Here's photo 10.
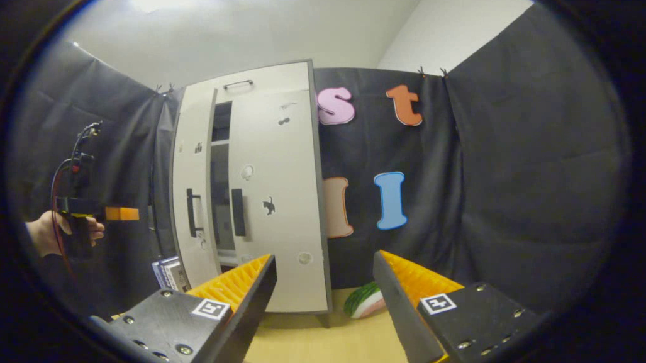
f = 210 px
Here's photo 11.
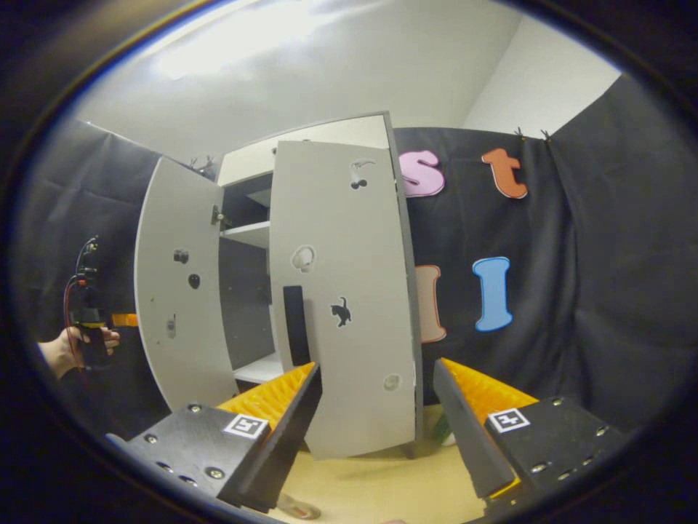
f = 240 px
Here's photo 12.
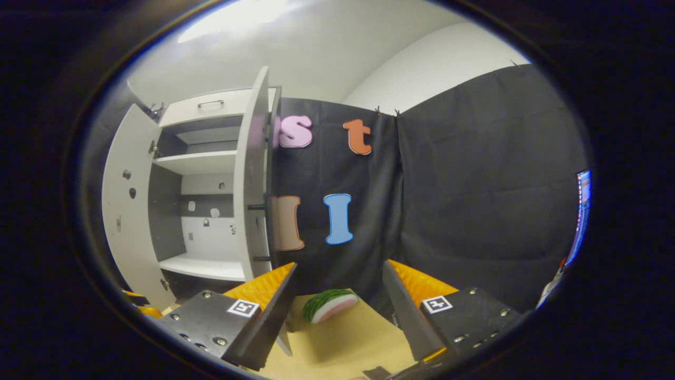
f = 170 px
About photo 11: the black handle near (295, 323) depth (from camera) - 40 cm
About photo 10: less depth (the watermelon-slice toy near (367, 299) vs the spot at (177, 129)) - the spot at (177, 129)
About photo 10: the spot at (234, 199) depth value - 50 cm
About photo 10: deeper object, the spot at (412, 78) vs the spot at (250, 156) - the spot at (412, 78)
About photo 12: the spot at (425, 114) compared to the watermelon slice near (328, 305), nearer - the watermelon slice near (328, 305)
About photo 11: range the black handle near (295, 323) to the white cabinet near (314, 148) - 39 cm
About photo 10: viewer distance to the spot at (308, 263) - 52 cm
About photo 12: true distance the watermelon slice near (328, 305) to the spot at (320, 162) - 81 cm
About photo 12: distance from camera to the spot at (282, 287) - 10 cm
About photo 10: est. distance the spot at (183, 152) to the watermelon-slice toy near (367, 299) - 90 cm
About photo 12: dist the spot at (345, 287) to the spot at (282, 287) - 95 cm
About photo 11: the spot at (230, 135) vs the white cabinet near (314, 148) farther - the spot at (230, 135)
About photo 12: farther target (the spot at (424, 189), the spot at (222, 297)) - the spot at (424, 189)
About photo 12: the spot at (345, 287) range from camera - 87 cm
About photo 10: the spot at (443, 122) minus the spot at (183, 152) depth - 43 cm
